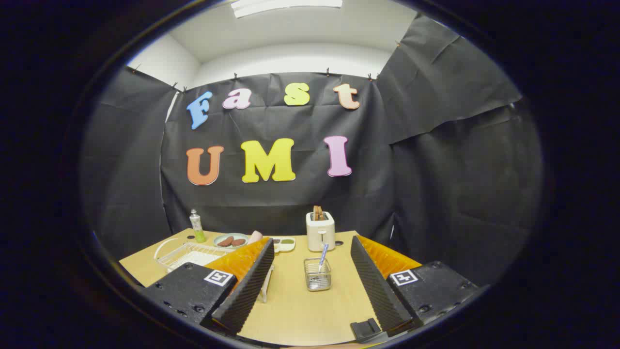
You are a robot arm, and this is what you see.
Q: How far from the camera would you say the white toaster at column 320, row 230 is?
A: ~634 millimetres
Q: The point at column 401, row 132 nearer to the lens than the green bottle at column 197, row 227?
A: no
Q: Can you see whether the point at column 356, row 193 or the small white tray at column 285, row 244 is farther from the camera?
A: the point at column 356, row 193
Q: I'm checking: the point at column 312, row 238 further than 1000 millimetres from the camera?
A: no
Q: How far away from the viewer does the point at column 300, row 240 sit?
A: ~778 millimetres
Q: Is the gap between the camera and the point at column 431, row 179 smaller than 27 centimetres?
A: no
